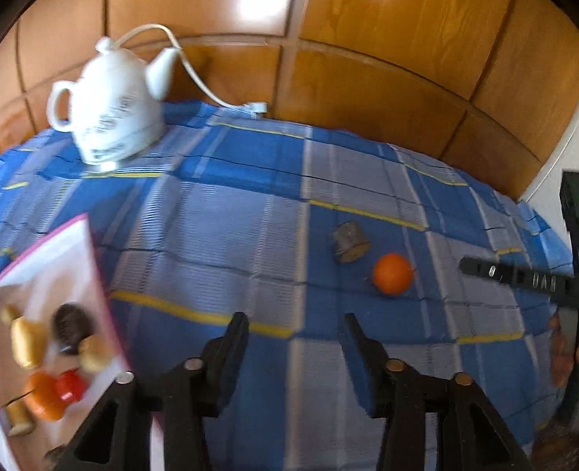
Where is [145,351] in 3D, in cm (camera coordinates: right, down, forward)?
(-11.0, 8.5, 14.2)

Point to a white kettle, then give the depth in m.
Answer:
(112, 112), 0.215 m

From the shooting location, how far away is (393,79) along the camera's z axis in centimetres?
34.6

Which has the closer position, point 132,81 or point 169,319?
point 169,319

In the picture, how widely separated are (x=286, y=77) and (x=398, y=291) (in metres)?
0.39

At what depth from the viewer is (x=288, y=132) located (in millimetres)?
381

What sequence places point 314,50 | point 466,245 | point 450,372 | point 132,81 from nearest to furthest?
point 450,372 < point 132,81 < point 466,245 < point 314,50

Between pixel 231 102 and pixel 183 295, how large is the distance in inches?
15.14

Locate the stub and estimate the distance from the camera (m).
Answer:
(350, 243), 0.212 m

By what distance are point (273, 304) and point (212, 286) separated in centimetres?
5.3

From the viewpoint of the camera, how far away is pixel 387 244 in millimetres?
259

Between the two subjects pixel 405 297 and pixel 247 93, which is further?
pixel 247 93

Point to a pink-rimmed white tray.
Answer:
[72, 264]

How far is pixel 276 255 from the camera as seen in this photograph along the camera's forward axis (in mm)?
223

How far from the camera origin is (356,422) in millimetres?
135

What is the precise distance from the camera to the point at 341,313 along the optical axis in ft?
0.65

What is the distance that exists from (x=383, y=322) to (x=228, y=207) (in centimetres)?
19.4

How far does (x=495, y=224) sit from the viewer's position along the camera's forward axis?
1.067ft

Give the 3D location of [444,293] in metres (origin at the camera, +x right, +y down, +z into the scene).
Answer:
(0.180, 0.063, 0.230)

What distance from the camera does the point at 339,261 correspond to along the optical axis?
0.23 m
